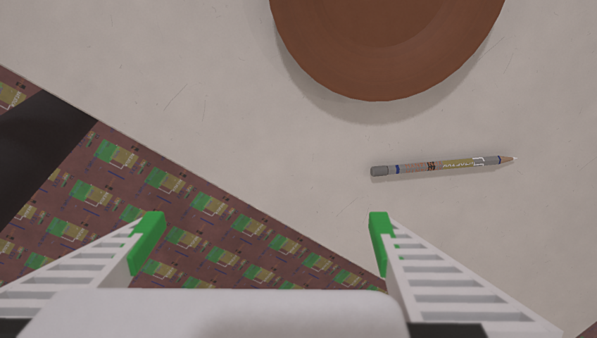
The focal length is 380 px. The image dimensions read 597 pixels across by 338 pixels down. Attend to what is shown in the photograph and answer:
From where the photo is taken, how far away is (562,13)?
0.280 meters

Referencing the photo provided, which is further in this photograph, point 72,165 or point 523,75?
point 72,165

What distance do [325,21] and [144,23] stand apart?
0.115m

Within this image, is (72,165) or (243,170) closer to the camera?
(243,170)

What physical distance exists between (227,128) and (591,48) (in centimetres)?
29.0

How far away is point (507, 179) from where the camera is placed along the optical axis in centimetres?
34.3

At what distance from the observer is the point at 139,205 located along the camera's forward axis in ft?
4.056

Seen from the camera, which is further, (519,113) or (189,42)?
(519,113)

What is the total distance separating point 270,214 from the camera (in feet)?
1.042

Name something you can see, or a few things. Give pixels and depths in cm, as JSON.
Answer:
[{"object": "pencil", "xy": [438, 165], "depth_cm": 31.4}]

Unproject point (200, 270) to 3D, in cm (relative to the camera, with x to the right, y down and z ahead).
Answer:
(-35.9, 37.5, 139.8)

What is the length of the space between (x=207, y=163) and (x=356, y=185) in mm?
123

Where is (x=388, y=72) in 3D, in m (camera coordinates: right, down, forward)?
(0.064, -0.068, 0.266)

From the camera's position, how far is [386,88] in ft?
0.877

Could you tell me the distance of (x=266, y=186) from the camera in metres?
0.305

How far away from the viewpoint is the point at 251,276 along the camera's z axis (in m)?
1.450

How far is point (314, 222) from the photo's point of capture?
32.9cm

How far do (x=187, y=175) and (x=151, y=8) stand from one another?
1.025 m
